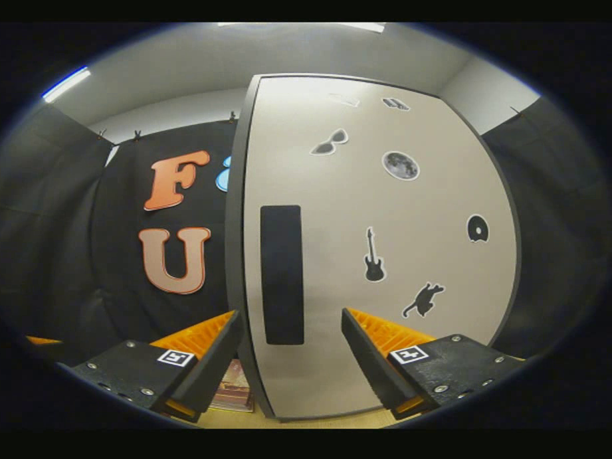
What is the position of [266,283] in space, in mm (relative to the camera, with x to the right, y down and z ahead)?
(-31, 50, 162)

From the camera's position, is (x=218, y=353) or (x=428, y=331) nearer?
(x=218, y=353)

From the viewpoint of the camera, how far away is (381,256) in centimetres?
19.0

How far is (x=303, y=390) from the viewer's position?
15.8cm

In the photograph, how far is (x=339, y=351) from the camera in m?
0.168

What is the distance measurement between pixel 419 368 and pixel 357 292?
0.128m

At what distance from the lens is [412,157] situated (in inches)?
8.68

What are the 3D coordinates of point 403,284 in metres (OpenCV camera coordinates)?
(0.096, 0.060, 0.184)

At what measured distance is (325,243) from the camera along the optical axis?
0.631ft

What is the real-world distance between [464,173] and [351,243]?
0.200 metres

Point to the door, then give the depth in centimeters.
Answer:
(394, 252), 19.2 centimeters

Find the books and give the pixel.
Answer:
(232, 391)

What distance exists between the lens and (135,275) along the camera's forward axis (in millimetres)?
569

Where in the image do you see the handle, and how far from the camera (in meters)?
[281, 273], 0.164 meters

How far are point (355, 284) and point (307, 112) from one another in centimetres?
24.1

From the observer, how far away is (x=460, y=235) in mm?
195

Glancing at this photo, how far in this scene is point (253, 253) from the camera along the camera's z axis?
18.9cm

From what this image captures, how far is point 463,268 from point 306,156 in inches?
8.93

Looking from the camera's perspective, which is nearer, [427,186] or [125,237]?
[427,186]

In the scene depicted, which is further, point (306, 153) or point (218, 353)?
point (306, 153)
